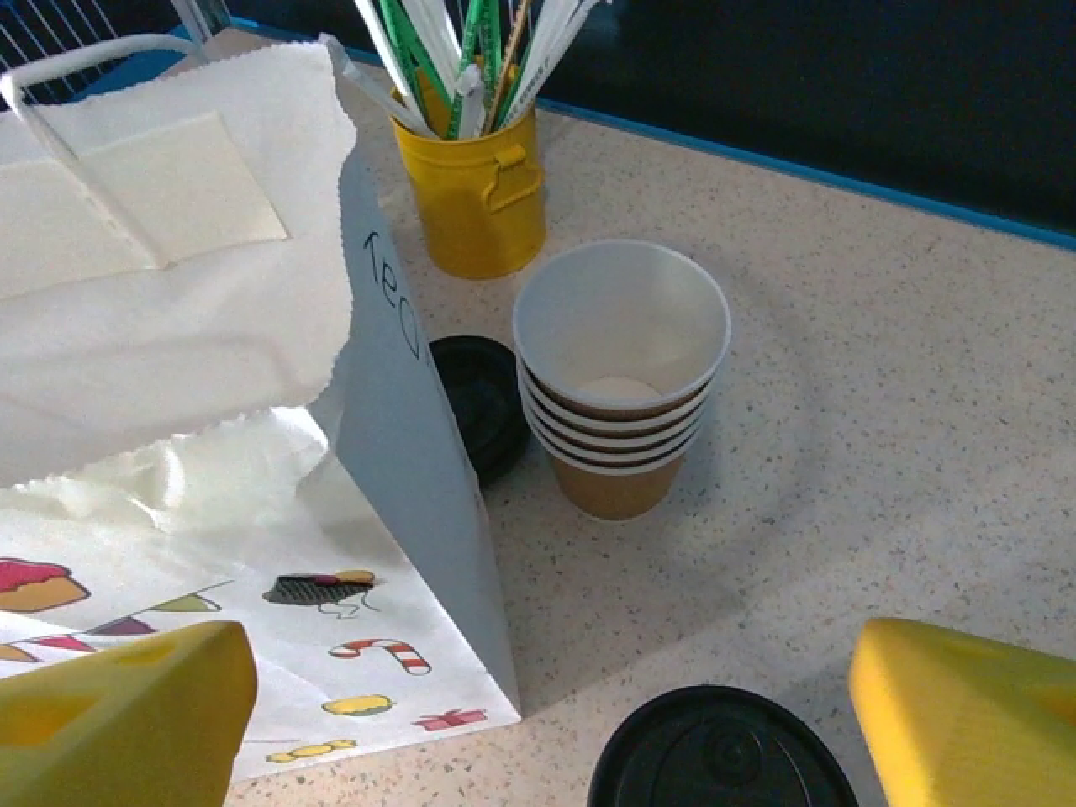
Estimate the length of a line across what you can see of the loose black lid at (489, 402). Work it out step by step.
Physical size ≈ 8.5 cm
Edges: (465, 334), (512, 466)
Apparent size = √((512 − 465)² + (466 − 334)²) = 140 px
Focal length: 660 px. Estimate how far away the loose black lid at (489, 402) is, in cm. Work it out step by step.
Depth = focal length × physical size / apparent size = 660 × 8.5 / 140 = 40.1 cm
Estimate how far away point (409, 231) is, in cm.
51.3
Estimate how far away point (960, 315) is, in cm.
42.8
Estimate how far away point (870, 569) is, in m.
0.34
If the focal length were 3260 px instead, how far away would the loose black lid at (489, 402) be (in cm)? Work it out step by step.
Depth = focal length × physical size / apparent size = 3260 × 8.5 / 140 = 197.9 cm
